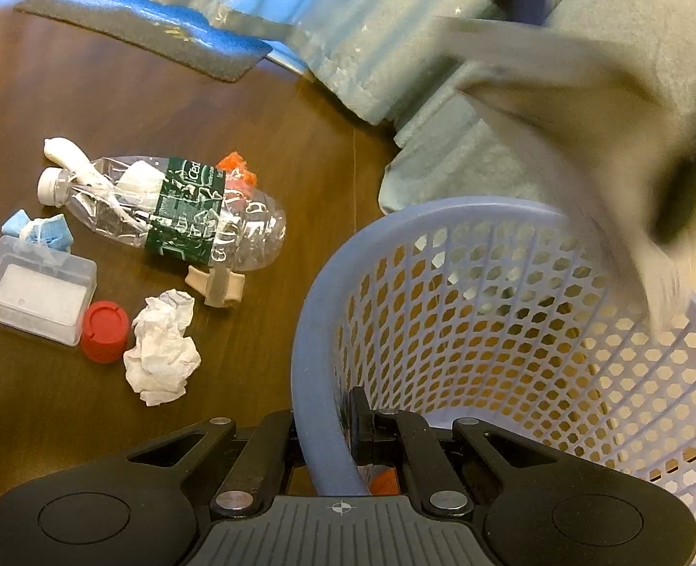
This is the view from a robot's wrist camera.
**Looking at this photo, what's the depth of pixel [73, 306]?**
216 mm

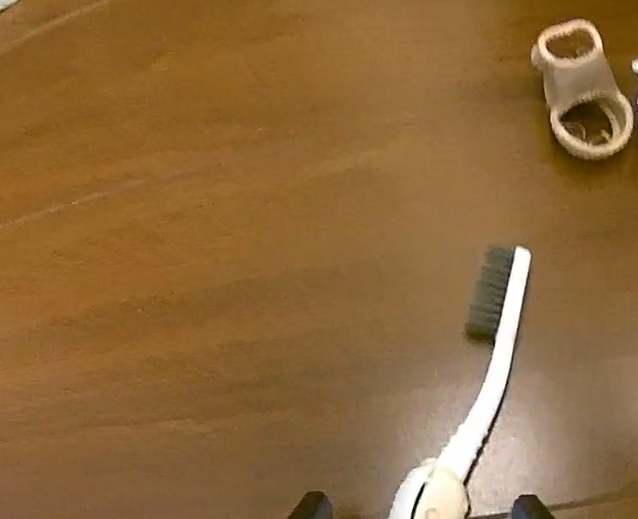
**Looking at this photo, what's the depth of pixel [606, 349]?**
172 mm

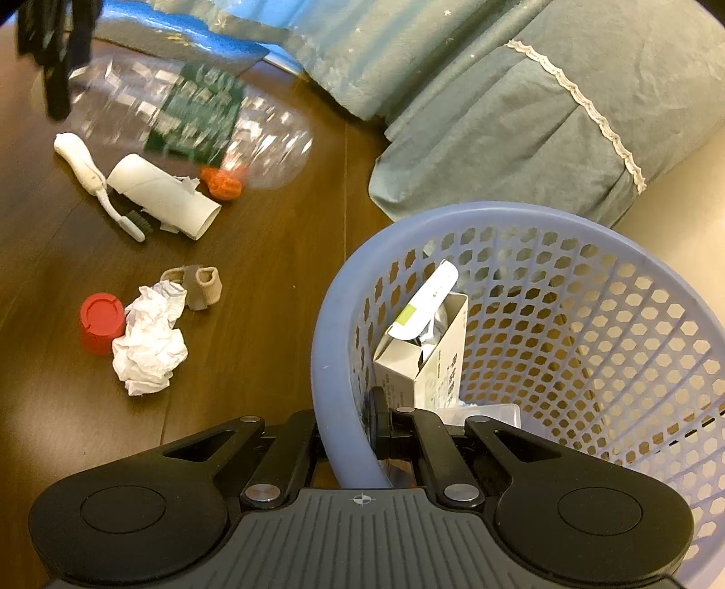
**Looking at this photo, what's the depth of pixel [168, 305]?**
229 mm

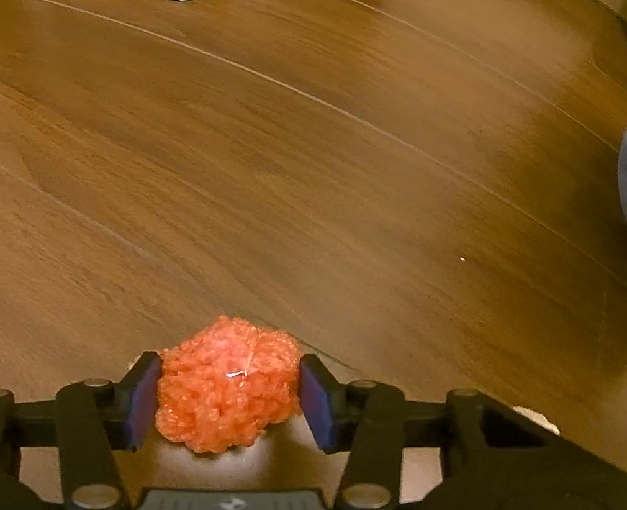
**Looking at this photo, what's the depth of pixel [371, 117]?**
283 mm

